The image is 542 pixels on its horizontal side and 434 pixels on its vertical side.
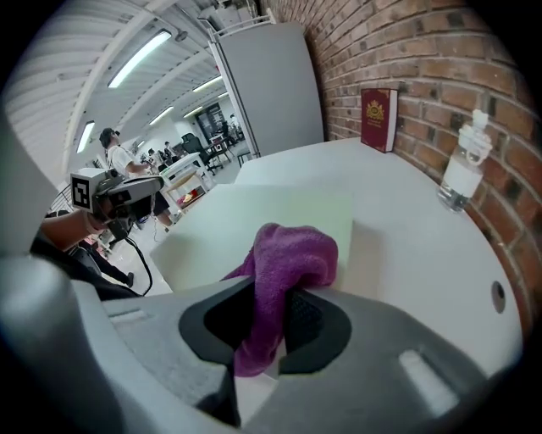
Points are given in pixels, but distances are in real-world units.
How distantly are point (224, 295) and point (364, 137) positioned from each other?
0.66 metres

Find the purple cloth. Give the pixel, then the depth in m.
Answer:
[289,259], 0.092 m

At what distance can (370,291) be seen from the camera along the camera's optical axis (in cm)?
12.4

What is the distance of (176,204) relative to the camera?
1187 millimetres

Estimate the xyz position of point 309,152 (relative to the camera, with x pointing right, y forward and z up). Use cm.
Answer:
(17.8, 49.3, 25.4)

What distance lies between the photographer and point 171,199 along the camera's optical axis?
113.3 cm

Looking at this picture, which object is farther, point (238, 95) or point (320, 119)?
point (320, 119)

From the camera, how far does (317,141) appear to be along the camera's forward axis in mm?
829

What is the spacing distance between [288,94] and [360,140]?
0.53m

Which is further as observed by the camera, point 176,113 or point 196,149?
point 176,113

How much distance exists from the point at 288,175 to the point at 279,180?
0.03m

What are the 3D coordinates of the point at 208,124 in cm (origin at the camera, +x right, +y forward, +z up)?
(-220.9, 403.3, 335.6)

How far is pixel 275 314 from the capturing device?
80mm

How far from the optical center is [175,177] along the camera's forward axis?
4.844 feet

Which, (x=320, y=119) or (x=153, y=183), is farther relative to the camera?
(x=320, y=119)

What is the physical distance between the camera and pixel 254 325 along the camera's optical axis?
0.08 m

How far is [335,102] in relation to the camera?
568 millimetres

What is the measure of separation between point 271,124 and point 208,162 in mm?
2752
